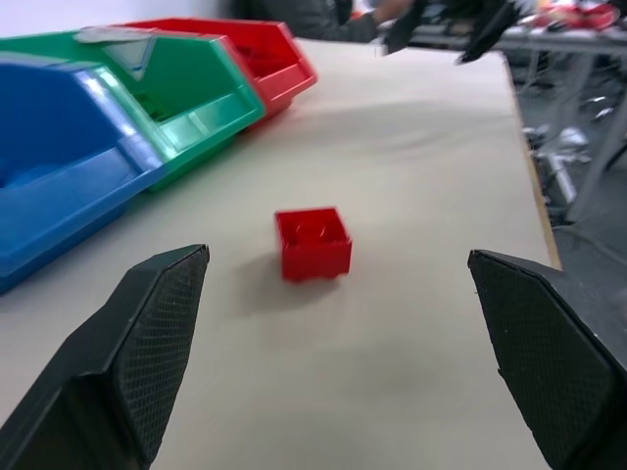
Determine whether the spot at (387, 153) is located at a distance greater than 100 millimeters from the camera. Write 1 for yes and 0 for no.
1

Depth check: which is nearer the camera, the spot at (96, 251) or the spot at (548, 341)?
The spot at (548, 341).

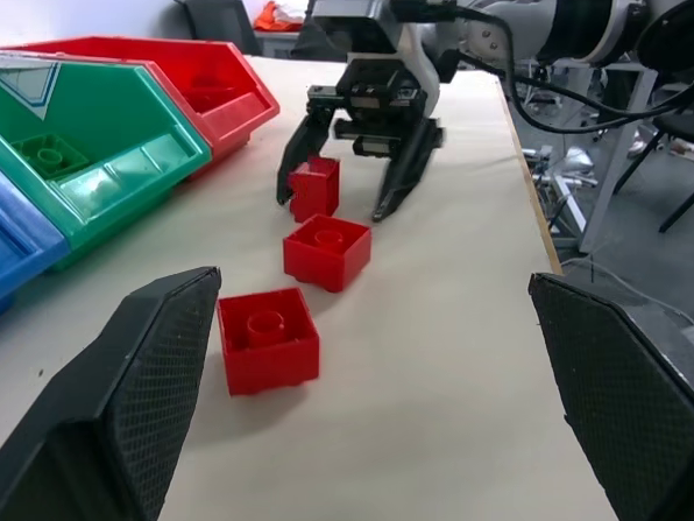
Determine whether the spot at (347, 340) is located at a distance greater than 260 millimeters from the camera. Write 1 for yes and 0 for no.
0

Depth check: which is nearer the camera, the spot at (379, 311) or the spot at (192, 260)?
The spot at (379, 311).

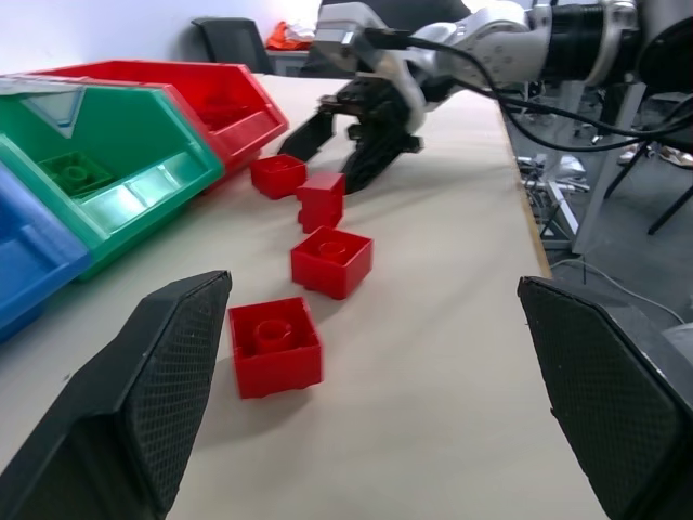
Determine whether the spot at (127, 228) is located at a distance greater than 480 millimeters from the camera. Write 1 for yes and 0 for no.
0

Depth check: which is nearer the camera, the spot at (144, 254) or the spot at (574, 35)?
The spot at (144, 254).

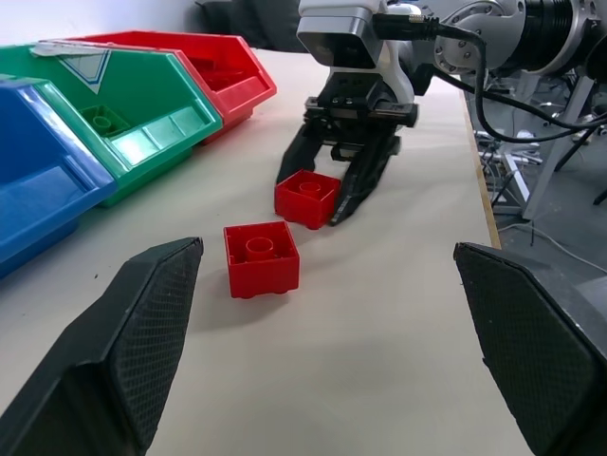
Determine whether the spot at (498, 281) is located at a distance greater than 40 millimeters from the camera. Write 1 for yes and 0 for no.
1

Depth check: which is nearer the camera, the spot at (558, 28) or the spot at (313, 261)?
The spot at (313, 261).

